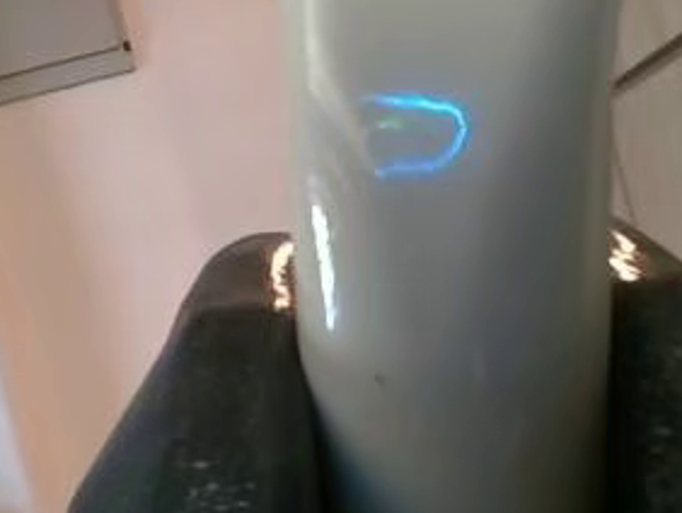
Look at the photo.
Question: What is the depth value of the point at (455,511)? Measure in cm. A rough figure will do. Just the number.
Answer: 6

Question: please estimate depth for the point at (569,168)
Measure in cm. A rough figure will do. Just the number.
Answer: 6

Question: please estimate depth for the point at (535,25)
Measure in cm. A rough figure will do. Just the number.
Answer: 6

Question: What distance separates the point at (308,400) from the camera? Measure in cm. A rough figure will do. Just the number.
Answer: 6

Question: Find the distance between the point at (564,303) and the camera. Measure in cm. A rough figure will do. Just the number.
Answer: 6

Question: So how far away from us is the point at (349,431) in this picture? Measure in cm. A rough figure will do. Just the number.
Answer: 6

Question: Looking at this photo, what's the depth of the point at (484,10)? Measure in cm. A rough figure will do. Just the number.
Answer: 6

